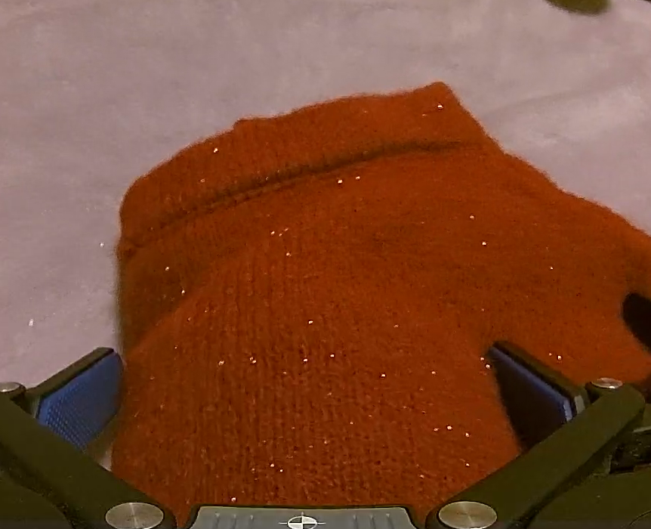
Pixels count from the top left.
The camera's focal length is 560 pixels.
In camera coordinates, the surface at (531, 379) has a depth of 11.6cm.
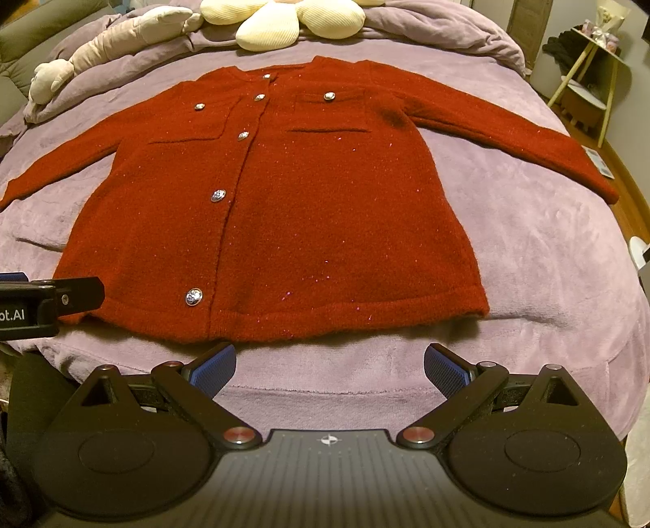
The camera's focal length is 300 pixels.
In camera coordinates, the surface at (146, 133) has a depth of 36.9cm.
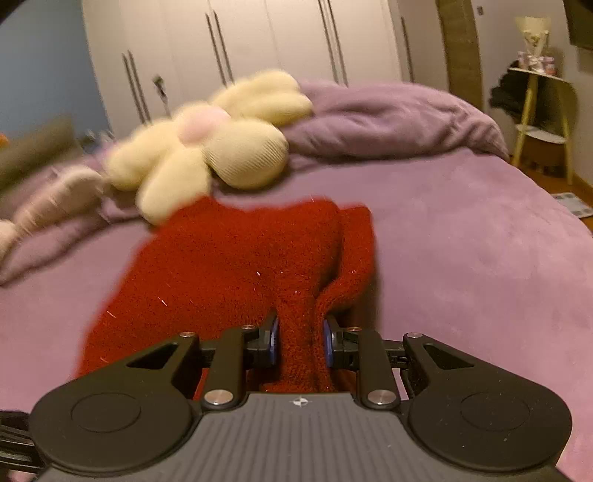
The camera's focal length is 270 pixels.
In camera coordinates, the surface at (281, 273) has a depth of 15.0cm.
